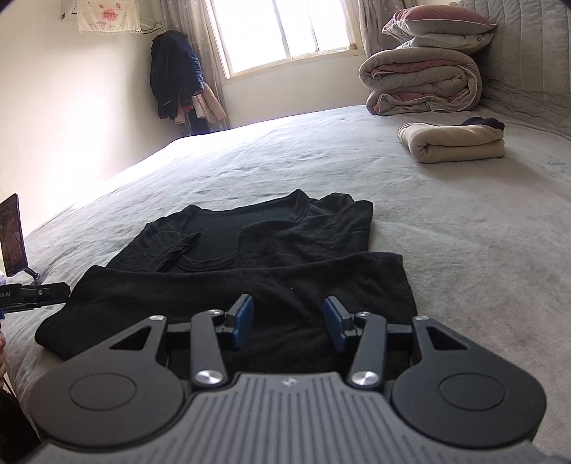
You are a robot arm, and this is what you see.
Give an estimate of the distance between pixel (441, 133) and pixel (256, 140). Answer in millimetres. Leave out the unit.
707
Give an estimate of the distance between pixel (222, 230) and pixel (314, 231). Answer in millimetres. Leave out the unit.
129
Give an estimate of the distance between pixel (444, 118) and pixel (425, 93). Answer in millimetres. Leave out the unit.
226
